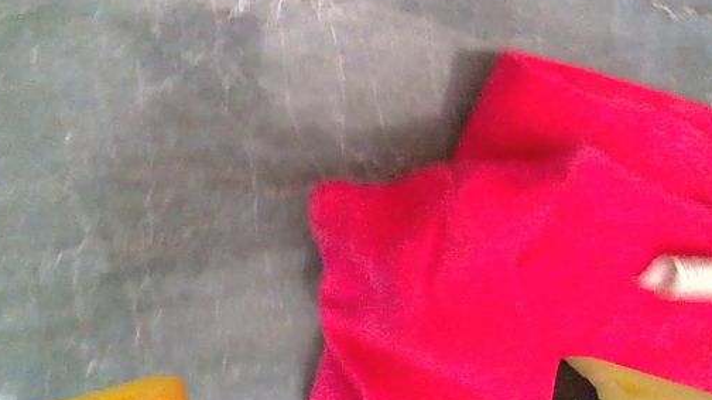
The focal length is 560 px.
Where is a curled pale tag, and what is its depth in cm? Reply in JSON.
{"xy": [681, 279], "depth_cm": 16.6}
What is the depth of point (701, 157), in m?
0.173
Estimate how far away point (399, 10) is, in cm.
15.0
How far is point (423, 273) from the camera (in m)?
0.132
